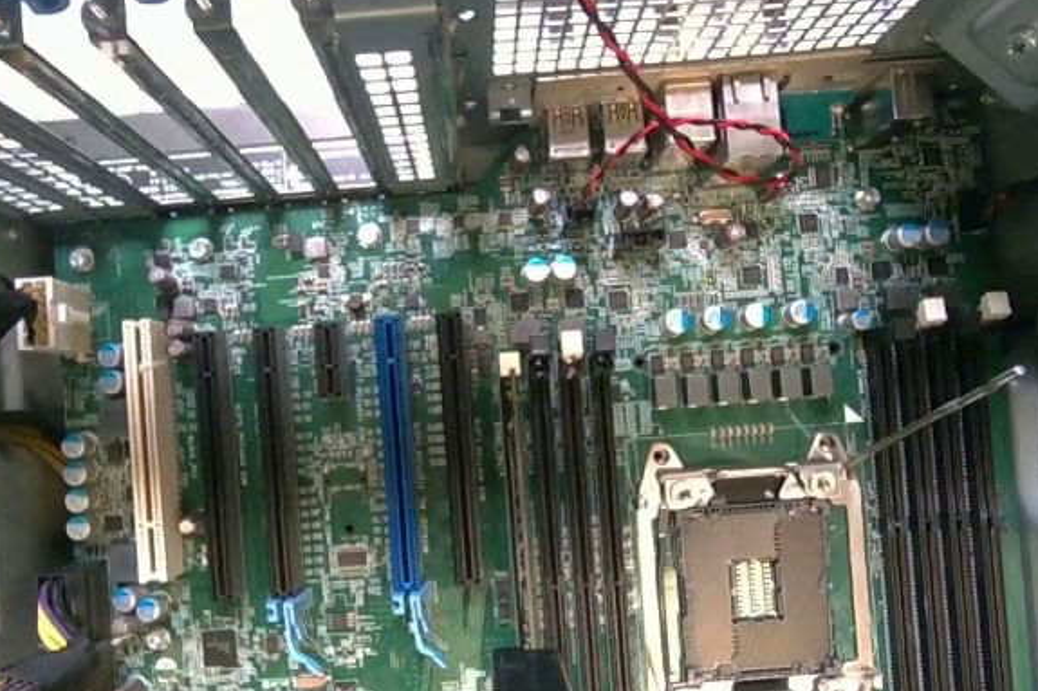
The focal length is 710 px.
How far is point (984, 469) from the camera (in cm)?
23.6
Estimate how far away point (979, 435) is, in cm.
23.6
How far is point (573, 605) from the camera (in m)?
0.242
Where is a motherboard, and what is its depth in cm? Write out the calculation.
Position in the image: (392, 439)
Endpoints: (69, 534), (1008, 449)
Apparent size = √((1008 − 69)² + (534 − 449)²) = 943 px
True size ≈ 32.0 cm
Distance = focal length × true size ÷ apparent size = 710 × 32.0 ÷ 943 = 24.1 cm
